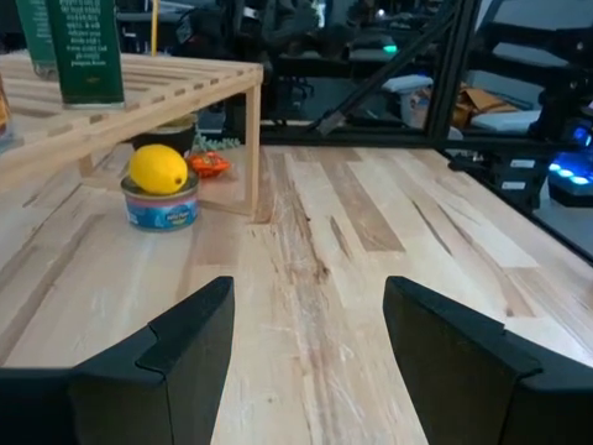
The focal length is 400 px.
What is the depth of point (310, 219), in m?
0.476
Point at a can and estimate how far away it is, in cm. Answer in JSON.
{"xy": [162, 214], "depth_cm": 42.4}
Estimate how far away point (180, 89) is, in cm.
28.0
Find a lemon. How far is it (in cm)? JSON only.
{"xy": [156, 167], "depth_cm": 40.5}
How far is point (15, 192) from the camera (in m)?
0.509
